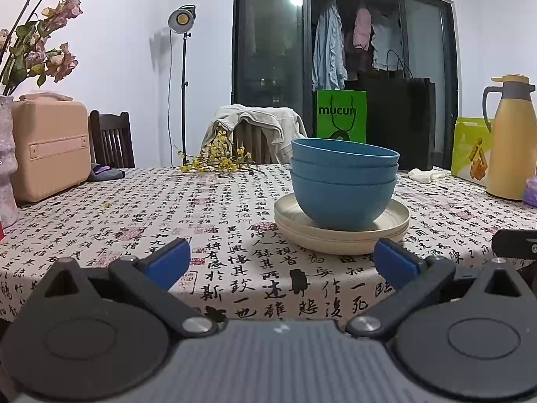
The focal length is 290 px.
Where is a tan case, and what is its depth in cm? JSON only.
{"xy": [50, 148], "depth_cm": 54.3}
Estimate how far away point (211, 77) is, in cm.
221.6
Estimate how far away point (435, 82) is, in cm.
280.7
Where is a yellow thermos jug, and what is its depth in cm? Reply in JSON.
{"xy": [512, 140], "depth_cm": 55.4}
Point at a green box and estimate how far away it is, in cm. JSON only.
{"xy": [471, 152], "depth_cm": 78.1}
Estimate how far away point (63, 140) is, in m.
0.600
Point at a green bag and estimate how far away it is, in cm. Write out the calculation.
Position in the image: (342, 119)
Edge pixels: (315, 115), (366, 117)
Apparent size = √((366 − 315)² + (117 − 115)²) = 51 px
Physical size ≈ 18.3 cm
Distance from the camera = focal length × physical size ÷ apparent size = 290 × 18.3 ÷ 51 = 104.1 cm
